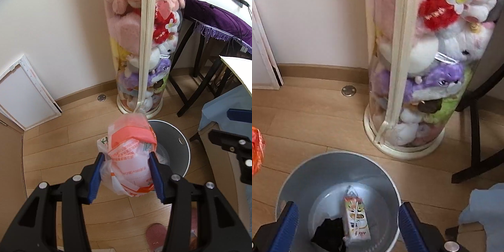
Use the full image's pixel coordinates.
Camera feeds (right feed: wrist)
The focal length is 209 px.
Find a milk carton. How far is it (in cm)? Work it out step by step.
Location: (355, 218)
Opposite edges: (342, 218), (366, 213)
Apparent size = sqrt((366 - 342)^2 + (218 - 213)^2) = 25 px
Actual size ≈ 6.3 cm
Distance = focal length * actual size / apparent size = 209 * 6.3 / 25 = 52.7 cm
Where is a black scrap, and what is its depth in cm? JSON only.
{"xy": [330, 235], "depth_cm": 54.2}
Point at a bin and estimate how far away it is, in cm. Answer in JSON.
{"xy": [294, 180], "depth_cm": 39.9}
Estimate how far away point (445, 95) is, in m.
0.410
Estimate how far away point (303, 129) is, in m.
0.755
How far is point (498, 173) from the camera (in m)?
0.606
